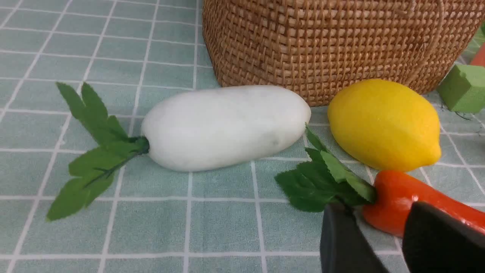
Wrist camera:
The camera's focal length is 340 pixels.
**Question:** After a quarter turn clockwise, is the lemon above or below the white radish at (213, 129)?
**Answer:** Below.

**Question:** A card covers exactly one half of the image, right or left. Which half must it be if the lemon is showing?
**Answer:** Left.

